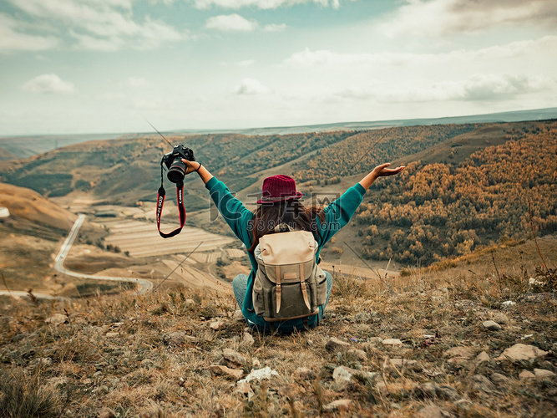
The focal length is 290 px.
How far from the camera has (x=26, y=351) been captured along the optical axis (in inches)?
144

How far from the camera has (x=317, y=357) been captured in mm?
3074

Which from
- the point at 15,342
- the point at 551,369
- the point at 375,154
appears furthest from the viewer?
the point at 375,154

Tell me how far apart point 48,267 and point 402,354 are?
68.3 meters

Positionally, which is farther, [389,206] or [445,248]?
[389,206]

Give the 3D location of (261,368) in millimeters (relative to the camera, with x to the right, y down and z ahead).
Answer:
(-172, 1610, 2916)

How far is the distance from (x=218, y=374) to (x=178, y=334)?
3.77ft

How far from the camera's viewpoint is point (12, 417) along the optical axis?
2.14m

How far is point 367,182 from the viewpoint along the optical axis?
12.0ft

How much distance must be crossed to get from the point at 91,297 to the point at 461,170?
23425 mm

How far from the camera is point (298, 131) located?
254ft

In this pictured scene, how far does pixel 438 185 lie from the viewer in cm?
2032

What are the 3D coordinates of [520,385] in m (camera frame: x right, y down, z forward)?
(1.73, 1.26, 2.10)

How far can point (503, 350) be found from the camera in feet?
8.88

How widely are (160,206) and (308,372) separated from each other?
101 inches

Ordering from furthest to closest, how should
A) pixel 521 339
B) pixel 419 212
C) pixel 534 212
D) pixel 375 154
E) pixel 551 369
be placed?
pixel 375 154
pixel 419 212
pixel 534 212
pixel 521 339
pixel 551 369

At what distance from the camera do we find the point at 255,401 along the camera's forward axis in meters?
2.23

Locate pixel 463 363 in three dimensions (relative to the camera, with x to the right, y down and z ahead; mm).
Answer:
(1622, 1349, 2558)

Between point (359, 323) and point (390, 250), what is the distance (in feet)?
43.1

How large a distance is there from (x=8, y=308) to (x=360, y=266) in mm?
10995

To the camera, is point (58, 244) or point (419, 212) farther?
point (58, 244)

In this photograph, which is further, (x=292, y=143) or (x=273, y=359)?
(x=292, y=143)

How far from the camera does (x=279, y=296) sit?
2999 mm
